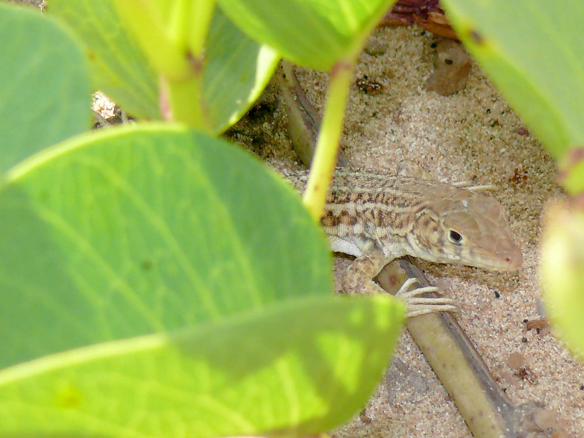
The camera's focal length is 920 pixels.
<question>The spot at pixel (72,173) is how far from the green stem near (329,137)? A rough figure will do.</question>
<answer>about 36 mm</answer>
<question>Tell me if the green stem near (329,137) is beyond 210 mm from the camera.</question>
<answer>nope</answer>
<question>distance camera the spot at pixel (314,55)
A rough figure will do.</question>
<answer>about 128 mm</answer>
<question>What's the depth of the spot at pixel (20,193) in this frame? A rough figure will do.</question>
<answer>about 112 mm</answer>
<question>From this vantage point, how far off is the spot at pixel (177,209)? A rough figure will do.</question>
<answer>about 115 mm</answer>
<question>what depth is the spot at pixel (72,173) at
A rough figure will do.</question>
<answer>about 112 mm</answer>
